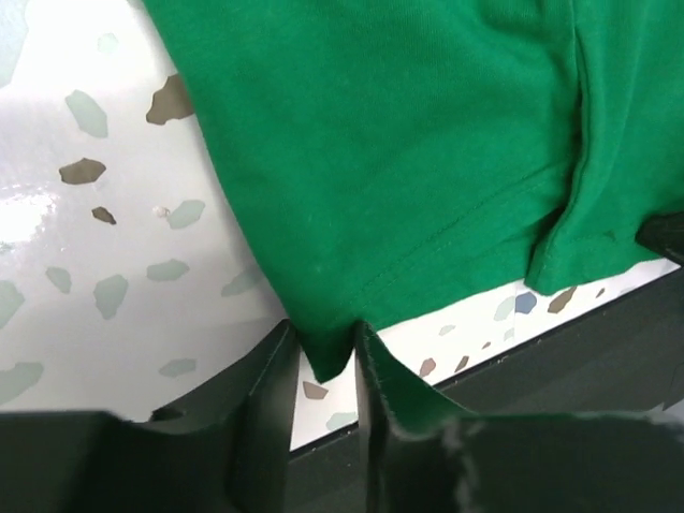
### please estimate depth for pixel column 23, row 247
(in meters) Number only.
0.11

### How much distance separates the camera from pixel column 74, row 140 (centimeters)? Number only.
10

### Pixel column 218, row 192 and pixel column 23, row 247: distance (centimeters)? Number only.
5

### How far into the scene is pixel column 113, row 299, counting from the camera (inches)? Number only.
5

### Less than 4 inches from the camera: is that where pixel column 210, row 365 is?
No

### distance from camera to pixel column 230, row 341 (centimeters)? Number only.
14

